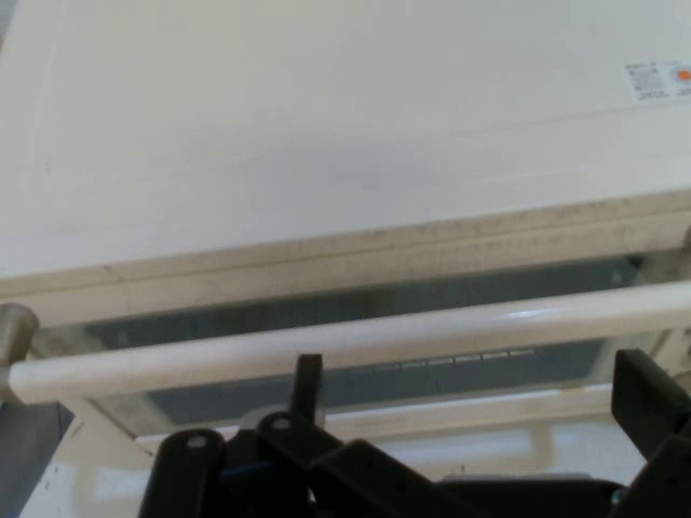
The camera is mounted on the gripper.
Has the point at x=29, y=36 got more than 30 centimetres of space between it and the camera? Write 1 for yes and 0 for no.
1
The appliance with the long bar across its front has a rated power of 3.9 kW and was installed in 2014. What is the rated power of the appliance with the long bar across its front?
3.9 kW
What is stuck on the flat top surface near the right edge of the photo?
a small printed label
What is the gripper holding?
nothing
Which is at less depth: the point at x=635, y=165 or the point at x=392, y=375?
point at x=635, y=165
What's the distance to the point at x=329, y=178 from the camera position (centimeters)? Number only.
34.5
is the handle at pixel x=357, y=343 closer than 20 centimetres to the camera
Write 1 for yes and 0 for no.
0
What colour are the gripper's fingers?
black
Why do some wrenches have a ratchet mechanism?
It lets you keep turning a fastener without lifting the wrench off and repositioning it after each stroke.
